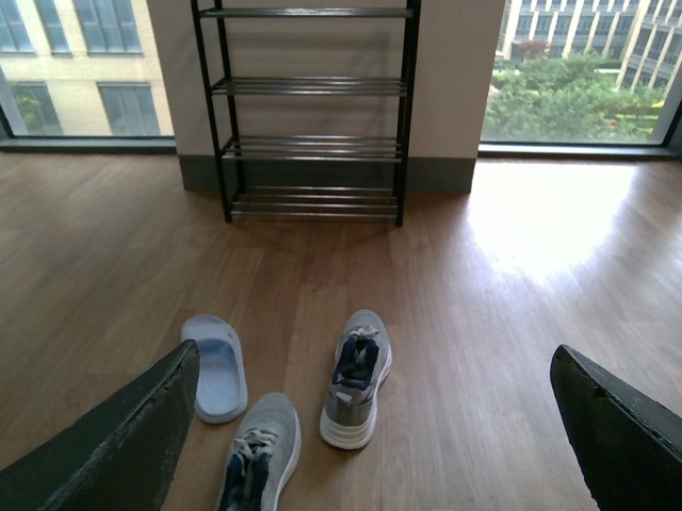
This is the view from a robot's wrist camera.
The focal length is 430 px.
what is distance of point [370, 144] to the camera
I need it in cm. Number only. 130
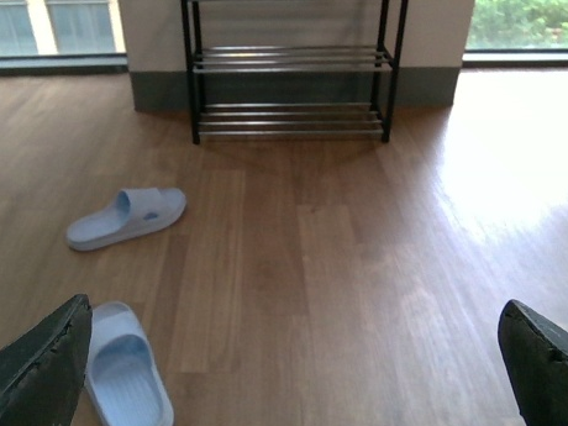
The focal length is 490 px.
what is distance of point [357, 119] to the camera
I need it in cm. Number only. 138
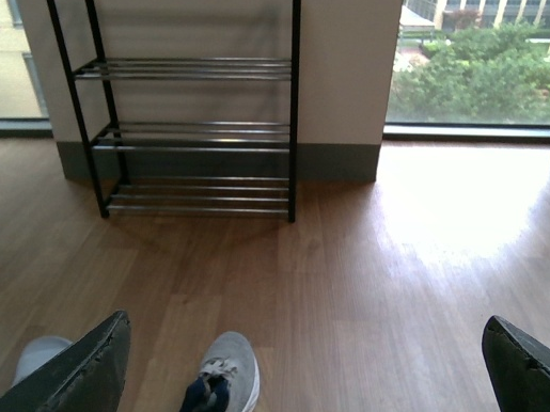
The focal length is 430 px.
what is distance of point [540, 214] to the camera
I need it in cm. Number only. 111
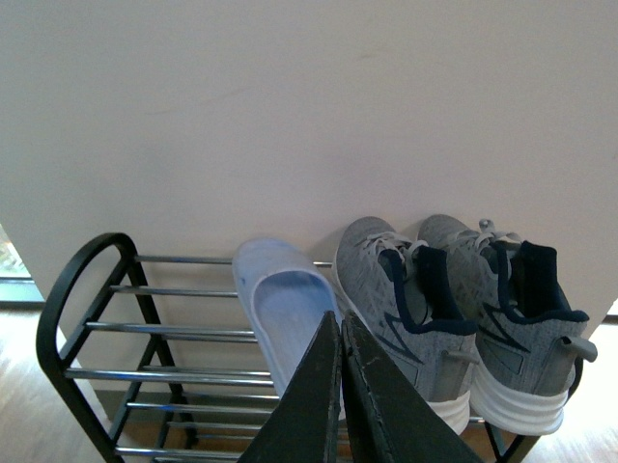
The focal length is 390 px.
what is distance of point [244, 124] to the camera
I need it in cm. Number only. 43
